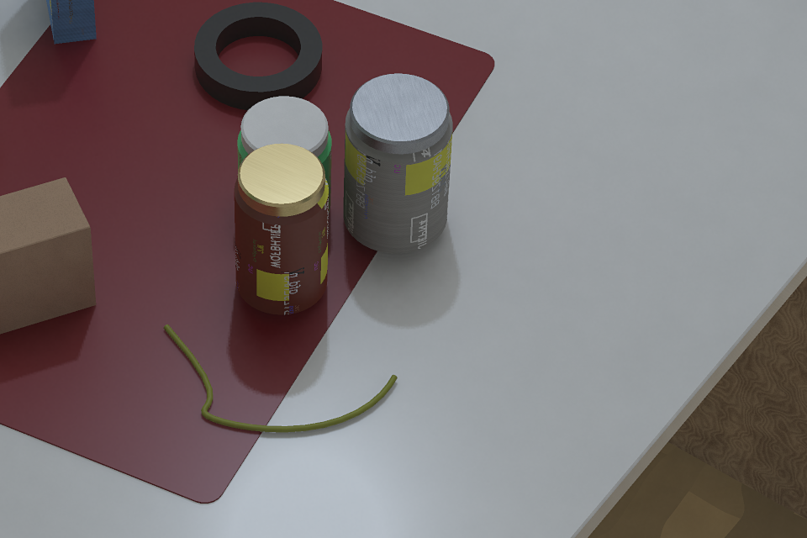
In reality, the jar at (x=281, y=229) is 0.08 meters wide.
